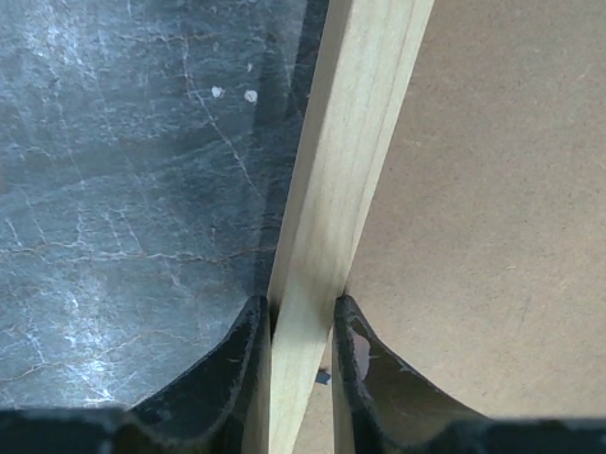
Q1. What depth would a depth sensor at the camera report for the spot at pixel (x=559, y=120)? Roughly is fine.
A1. 13 centimeters

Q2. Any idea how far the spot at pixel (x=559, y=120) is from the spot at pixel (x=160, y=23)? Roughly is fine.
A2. 9 centimeters

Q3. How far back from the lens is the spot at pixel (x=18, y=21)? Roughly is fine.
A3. 10 centimeters

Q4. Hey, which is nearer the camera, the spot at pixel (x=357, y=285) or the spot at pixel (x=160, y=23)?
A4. the spot at pixel (x=160, y=23)

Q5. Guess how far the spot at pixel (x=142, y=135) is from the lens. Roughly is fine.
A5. 12 centimeters

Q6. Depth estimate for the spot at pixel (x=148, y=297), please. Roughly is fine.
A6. 15 centimeters

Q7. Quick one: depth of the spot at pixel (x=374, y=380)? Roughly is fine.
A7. 9 centimeters

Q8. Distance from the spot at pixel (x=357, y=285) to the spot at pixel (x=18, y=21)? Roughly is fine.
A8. 10 centimeters

